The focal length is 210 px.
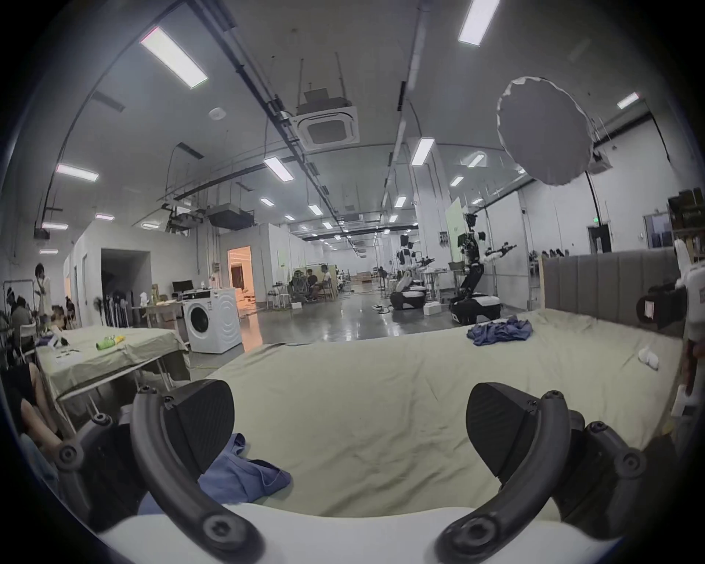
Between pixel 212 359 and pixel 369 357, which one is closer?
pixel 369 357

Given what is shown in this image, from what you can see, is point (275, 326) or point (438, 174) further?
point (438, 174)

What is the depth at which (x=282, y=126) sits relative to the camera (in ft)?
10.329

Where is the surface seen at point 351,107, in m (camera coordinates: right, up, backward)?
(-0.013, 2.630, -2.413)

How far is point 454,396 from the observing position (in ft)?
1.553

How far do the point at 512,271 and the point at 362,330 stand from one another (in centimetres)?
258.1

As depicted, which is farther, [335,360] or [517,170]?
[517,170]

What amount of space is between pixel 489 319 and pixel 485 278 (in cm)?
153.4

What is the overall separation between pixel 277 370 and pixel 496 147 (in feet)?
30.063

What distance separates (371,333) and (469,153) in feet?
25.317

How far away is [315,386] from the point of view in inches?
25.41

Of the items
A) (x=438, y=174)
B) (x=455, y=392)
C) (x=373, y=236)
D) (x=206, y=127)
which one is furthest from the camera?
(x=373, y=236)

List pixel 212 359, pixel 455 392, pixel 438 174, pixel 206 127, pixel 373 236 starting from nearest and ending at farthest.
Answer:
pixel 455 392
pixel 212 359
pixel 206 127
pixel 438 174
pixel 373 236

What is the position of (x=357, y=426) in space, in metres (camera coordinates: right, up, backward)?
(0.013, -0.340, -0.417)

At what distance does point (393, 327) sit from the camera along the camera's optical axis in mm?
3100

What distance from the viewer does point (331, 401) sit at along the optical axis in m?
0.547

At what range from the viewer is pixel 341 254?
7998 millimetres

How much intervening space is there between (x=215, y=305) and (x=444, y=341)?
254.9 cm

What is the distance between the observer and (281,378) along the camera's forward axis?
0.718 m

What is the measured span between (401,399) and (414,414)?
0.081 m

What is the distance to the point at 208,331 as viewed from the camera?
222.8cm

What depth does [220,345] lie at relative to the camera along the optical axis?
226.5cm

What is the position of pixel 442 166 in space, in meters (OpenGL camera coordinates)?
(3.007, 3.896, -5.848)
